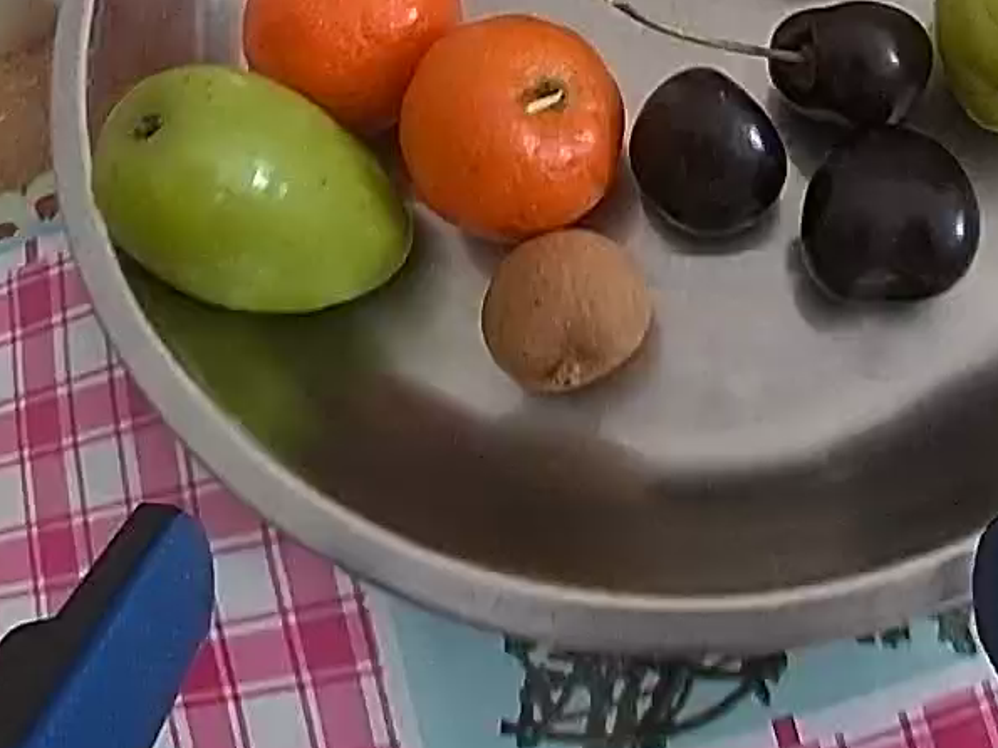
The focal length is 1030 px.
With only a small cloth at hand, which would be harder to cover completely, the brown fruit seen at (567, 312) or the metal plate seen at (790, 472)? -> the metal plate
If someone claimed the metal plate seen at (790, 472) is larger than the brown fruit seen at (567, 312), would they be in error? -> no
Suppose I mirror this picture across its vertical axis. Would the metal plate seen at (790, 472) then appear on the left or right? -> left
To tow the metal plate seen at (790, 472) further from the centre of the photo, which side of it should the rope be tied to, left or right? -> right
